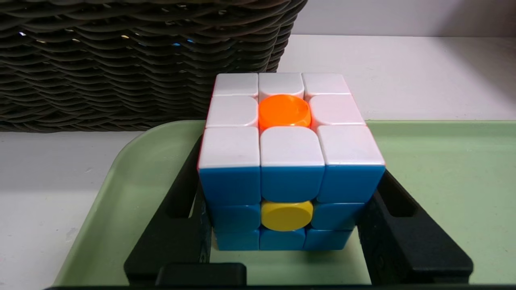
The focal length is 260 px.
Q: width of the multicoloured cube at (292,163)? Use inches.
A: About 2.3 in
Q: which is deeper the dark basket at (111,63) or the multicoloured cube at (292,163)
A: The dark basket
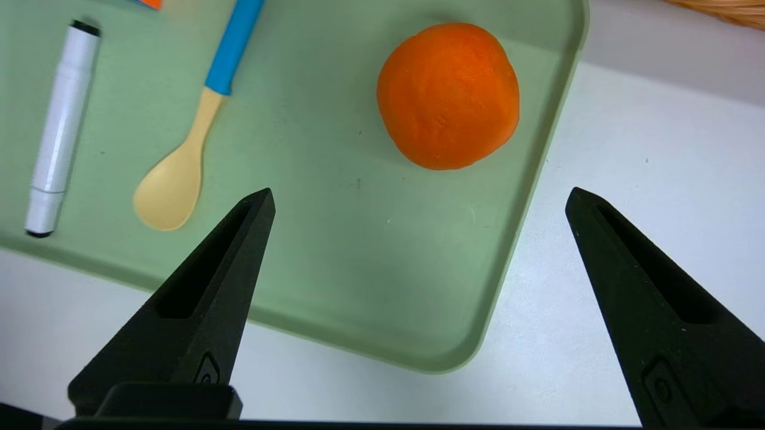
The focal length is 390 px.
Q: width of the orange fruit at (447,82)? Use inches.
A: About 2.7 in
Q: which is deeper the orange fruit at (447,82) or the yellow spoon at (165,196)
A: The yellow spoon
